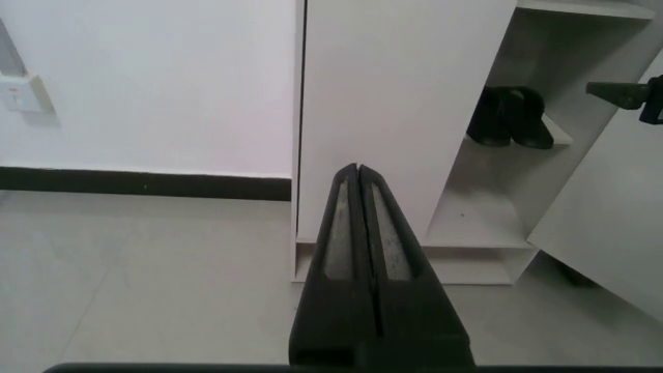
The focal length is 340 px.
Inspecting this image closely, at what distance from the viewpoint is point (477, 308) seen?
738 millimetres

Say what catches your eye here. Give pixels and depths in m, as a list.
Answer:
- floor (135,269): 0.714 m

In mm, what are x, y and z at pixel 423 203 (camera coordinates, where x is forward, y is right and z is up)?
(593, 165, -24)

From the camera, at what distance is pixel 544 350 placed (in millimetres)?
681

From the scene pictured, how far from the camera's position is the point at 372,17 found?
15.74 inches

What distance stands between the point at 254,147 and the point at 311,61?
420mm

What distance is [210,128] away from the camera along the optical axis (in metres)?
0.775

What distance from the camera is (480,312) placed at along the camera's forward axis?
73.0 cm

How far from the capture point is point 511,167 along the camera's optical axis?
0.769 meters

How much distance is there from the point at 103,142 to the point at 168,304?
16.22 inches

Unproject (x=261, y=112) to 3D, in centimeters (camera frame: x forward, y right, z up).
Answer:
(75.9, -15.1, 17.4)

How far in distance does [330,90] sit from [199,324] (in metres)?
0.501

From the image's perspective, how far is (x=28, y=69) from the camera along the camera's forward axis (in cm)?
67.9

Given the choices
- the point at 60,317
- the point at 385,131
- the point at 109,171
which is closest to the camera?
the point at 385,131

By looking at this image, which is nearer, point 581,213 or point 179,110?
point 581,213

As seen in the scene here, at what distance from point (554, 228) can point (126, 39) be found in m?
0.907

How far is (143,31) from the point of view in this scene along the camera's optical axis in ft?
2.132

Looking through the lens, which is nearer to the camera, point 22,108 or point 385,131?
point 385,131
